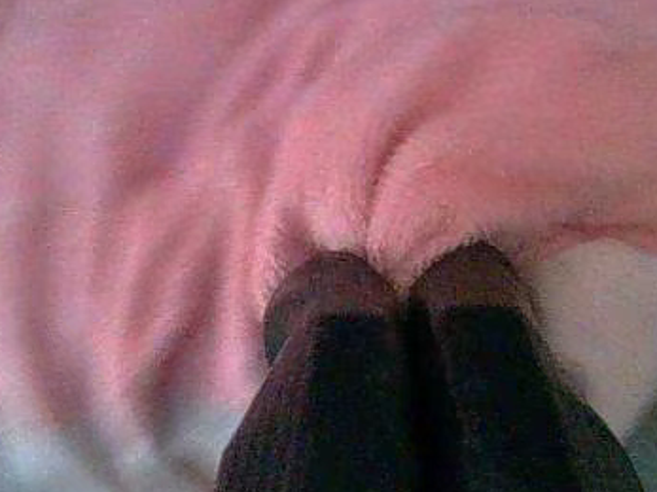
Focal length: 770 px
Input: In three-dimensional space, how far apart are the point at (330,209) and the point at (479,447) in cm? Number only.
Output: 3.9
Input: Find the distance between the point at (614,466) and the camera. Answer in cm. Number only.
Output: 6.5
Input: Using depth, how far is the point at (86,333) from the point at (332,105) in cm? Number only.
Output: 5.4
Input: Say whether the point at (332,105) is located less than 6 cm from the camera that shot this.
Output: No
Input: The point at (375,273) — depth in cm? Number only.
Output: 8.5
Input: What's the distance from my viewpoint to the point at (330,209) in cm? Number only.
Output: 9.3
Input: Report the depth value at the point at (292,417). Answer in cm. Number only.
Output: 6.4
